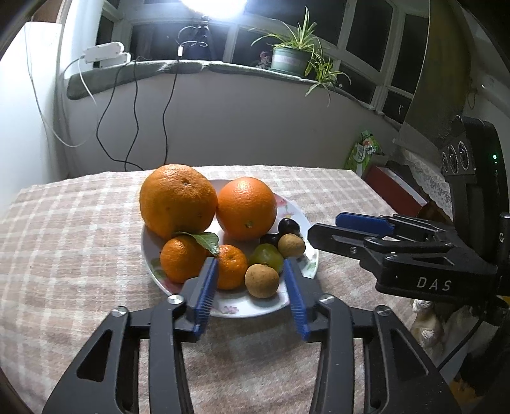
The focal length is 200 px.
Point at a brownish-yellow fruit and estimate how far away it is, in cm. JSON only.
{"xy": [261, 279], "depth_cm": 14.3}
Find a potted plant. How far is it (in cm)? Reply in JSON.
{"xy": [293, 55], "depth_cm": 49.9}
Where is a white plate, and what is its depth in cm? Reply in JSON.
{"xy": [231, 303], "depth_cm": 13.8}
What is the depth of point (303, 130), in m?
0.670
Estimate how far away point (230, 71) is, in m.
0.453
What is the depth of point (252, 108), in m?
0.555
